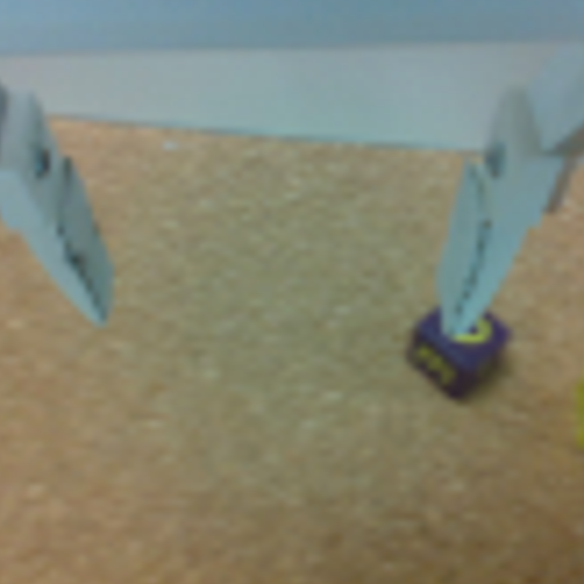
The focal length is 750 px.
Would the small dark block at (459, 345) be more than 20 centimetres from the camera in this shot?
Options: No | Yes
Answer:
Yes
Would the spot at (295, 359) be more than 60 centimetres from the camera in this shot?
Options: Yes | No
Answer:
No
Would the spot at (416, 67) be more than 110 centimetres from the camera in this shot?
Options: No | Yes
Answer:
No
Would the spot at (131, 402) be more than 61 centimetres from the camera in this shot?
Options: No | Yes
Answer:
No
